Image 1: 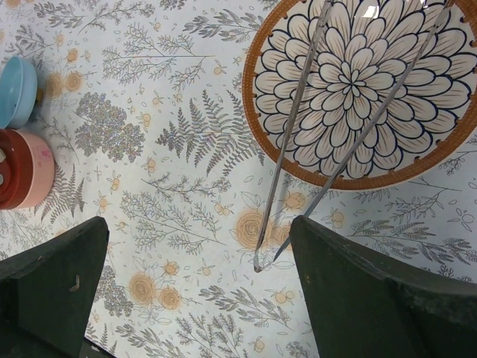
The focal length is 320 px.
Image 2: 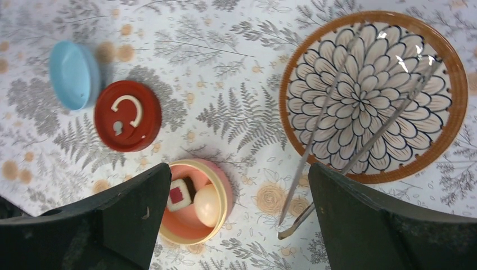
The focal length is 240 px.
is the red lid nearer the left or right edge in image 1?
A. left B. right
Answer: A. left
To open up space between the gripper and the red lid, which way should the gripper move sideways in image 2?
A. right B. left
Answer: A. right
